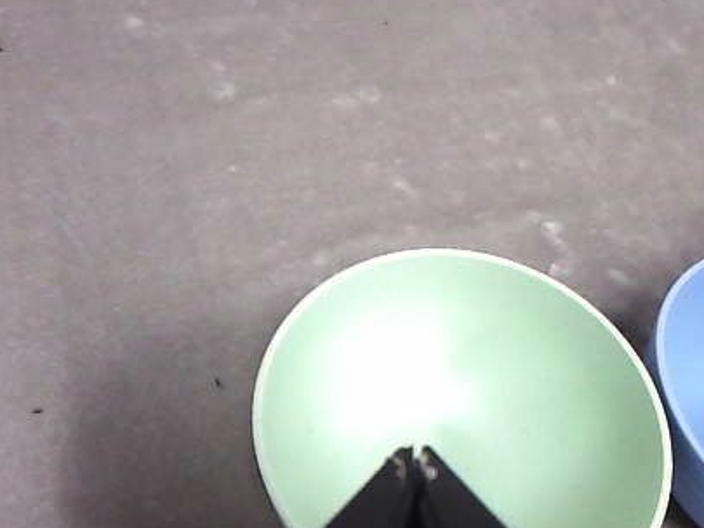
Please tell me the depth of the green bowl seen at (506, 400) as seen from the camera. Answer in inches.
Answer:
13.5 inches
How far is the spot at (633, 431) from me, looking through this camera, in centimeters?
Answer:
29.1 centimeters
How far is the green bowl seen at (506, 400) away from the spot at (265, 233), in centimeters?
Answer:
15.6 centimeters
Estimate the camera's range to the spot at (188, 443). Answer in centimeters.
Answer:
33.9 centimeters
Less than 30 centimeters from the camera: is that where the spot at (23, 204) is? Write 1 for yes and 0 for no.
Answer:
0
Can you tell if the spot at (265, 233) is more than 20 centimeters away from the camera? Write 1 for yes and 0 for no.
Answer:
1
